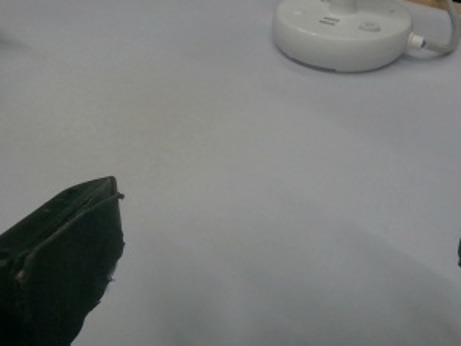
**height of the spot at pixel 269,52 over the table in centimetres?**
0.0 cm

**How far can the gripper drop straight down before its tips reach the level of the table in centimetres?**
5.8 cm

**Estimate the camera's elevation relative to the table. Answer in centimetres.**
14.2 cm

